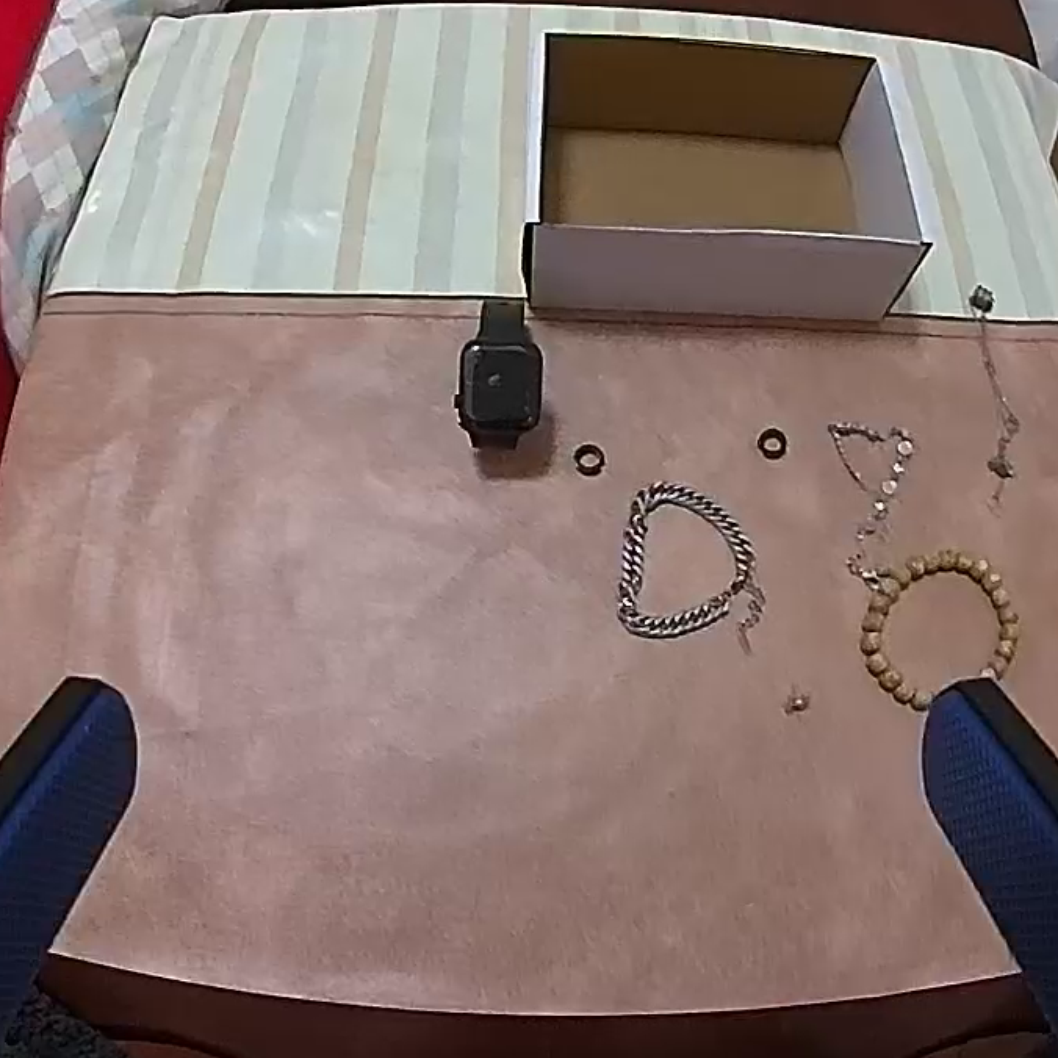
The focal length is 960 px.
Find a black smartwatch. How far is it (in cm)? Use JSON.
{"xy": [503, 363], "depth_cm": 39.5}
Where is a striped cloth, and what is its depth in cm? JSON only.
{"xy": [346, 151], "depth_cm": 50.2}
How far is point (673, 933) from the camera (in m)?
0.340
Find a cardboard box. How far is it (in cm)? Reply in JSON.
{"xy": [703, 179], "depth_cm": 49.4}
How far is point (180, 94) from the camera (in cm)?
51.7
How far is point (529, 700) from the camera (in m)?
0.381
